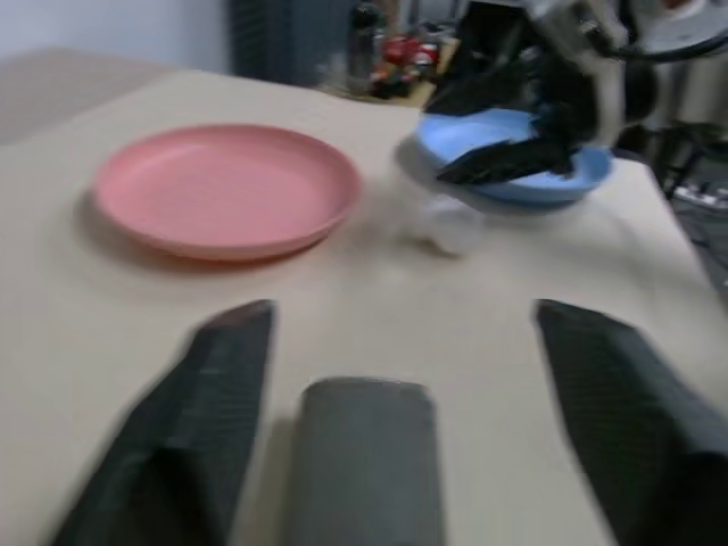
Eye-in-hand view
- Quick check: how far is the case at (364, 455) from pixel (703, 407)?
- Approximately 0.134 meters
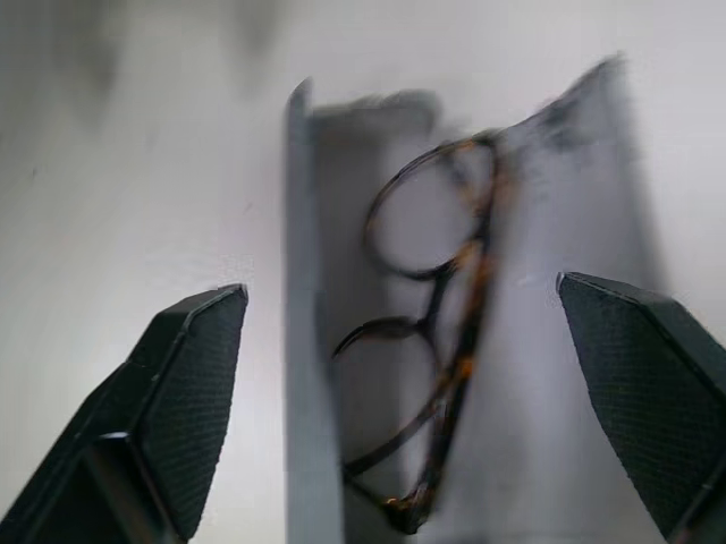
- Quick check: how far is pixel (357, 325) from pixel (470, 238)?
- Approximately 0.056 meters
